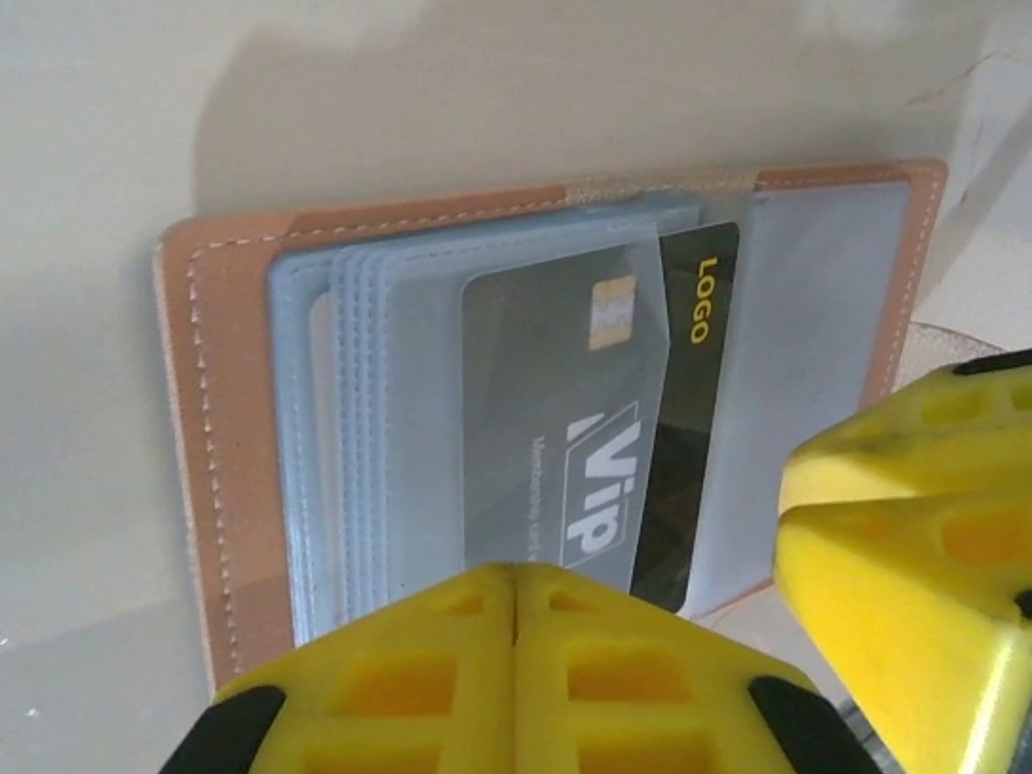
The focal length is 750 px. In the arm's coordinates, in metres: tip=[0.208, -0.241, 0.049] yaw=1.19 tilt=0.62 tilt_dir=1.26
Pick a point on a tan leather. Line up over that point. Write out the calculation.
Tan leather: pixel (213, 259)
Spot straight below the gripper: (423, 507)
Gap right in the image ~ -0.022 m
Gap up in the image ~ 0.042 m
Image right, in the arm's axes = (cos(yaw), sin(yaw)) = (cos(1.19), sin(1.19)) = (0.372, 0.928)
Image up, in the arm's axes = (-sin(yaw), cos(yaw)) = (-0.928, 0.372)
Move = gap right * image right + gap up * image up = -0.022 * (0.372, 0.928) + 0.042 * (-0.928, 0.372) = (-0.047, -0.005) m
New position = tip + move = (0.208, -0.241) + (-0.047, -0.005) = (0.161, -0.246) m
Length of the move = sqrt((-0.047)**2 + (-0.005)**2) = 0.047 m
Lined up to begin with (within 0.02 m)? 0.047 >= 0.02, so no
